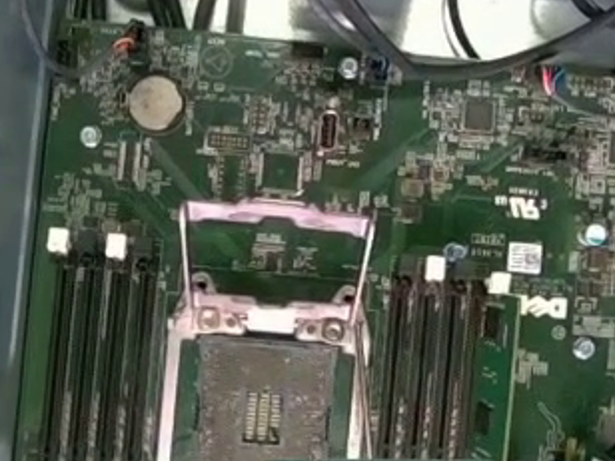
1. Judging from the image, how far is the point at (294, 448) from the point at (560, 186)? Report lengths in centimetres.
14.2 cm
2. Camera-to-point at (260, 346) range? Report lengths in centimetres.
29.6 cm
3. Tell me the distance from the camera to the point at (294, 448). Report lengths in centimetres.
29.5 cm
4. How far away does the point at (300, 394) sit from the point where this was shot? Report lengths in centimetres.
29.6 cm
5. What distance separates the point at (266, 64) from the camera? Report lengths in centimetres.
30.3 cm
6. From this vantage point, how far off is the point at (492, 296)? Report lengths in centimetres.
28.6 cm
